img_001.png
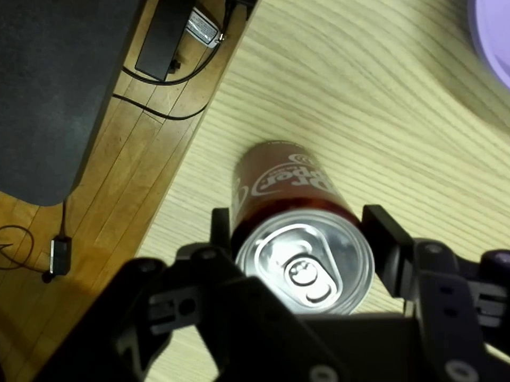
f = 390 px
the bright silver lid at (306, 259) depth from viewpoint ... 15cm
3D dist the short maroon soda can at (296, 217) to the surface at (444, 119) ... 14cm
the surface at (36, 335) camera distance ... 117cm
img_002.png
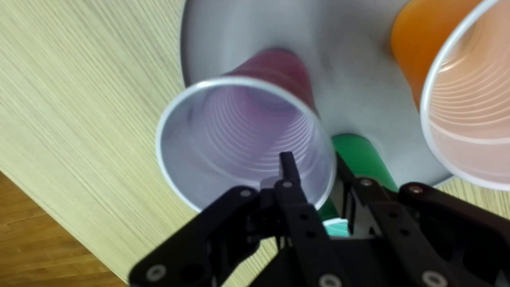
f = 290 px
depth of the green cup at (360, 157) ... 22cm
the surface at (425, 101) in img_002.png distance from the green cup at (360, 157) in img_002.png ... 11cm
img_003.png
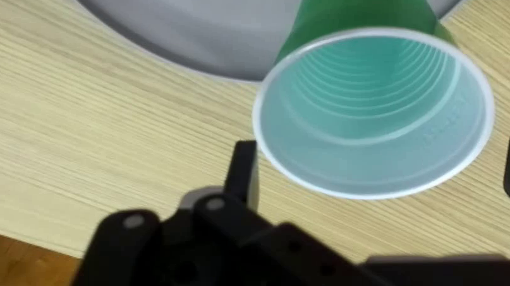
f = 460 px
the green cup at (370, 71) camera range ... 23cm
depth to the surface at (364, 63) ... 23cm
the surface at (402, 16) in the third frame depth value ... 15cm
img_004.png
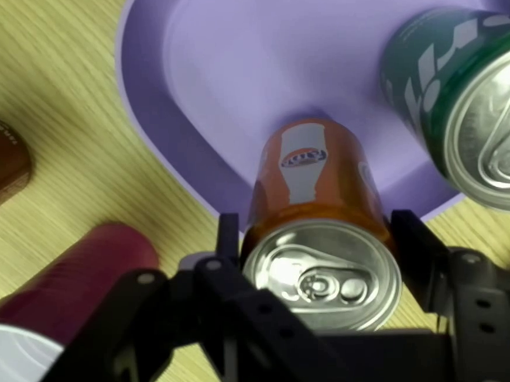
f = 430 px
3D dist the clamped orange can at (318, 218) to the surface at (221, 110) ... 13cm
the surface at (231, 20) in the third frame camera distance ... 28cm
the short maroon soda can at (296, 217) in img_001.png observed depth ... 15cm
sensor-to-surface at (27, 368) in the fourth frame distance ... 24cm
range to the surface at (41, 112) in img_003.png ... 36cm
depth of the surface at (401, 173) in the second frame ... 27cm
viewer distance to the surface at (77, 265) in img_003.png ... 196cm
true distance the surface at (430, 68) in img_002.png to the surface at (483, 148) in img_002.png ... 7cm
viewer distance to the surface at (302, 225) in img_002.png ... 9cm
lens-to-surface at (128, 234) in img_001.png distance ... 107cm
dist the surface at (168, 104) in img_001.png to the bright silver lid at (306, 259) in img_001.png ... 88cm
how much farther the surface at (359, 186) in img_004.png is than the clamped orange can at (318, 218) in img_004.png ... 2cm
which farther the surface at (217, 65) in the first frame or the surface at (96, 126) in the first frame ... the surface at (217, 65) in the first frame
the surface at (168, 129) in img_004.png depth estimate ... 24cm
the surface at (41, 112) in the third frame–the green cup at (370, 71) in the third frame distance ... 25cm
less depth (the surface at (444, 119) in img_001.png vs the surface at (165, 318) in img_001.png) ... the surface at (165, 318) in img_001.png
